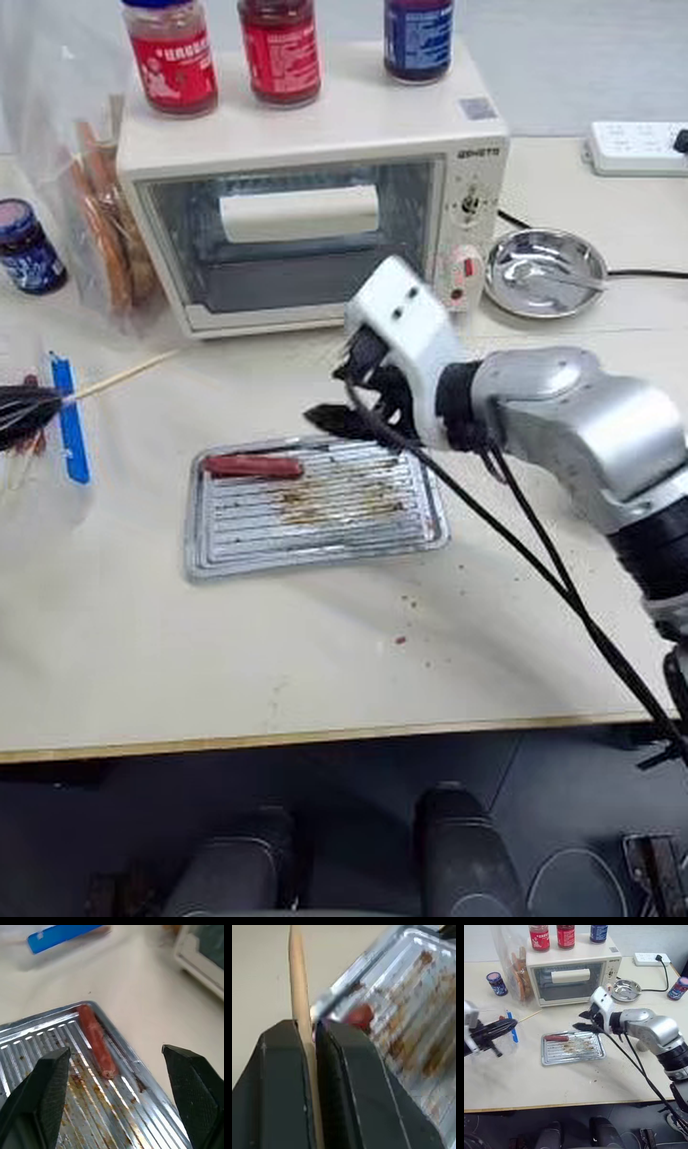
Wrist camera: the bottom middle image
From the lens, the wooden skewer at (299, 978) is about 118mm away.
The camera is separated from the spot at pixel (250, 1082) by 75mm.
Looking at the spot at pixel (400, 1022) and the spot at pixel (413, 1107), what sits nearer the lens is the spot at pixel (413, 1107).
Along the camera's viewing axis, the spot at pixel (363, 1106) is 69mm out.
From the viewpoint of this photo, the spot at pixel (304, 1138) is 63mm away.
